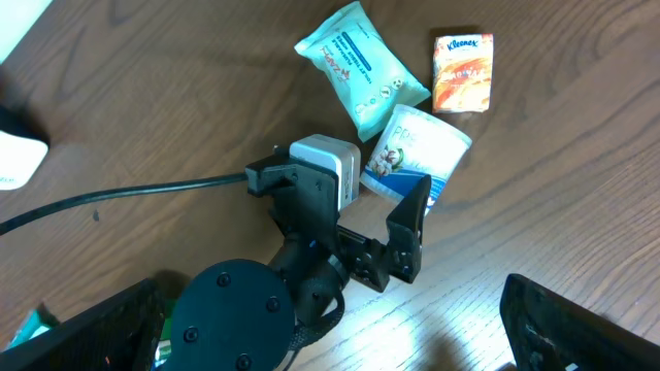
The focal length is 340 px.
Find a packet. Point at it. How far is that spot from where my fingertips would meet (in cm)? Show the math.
Where the fingertips would meet: pixel (326, 306), depth ~ 9.5 cm
Packet: pixel (374, 83), depth ~ 34.8 cm
Ahead = object depth - fingertip depth = 34.8 - 9.5 = 25.3 cm
Right of the fingertips ~ 5.0 cm
Down from the fingertips ~ -13.9 cm
Straight-line distance = sqrt(ahead**2 + right**2 + down**2) = sqrt(25.3**2 + 5.0**2 + (-13.9)**2) = 29.3 cm
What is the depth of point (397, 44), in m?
0.365
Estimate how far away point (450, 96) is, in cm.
32.8
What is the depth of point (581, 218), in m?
0.336
